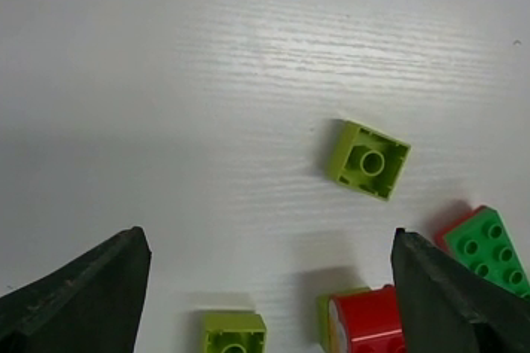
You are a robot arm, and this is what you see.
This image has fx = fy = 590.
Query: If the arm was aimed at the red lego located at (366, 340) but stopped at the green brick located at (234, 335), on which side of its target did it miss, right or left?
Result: Left.
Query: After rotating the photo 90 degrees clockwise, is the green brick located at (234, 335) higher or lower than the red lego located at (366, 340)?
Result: Higher.
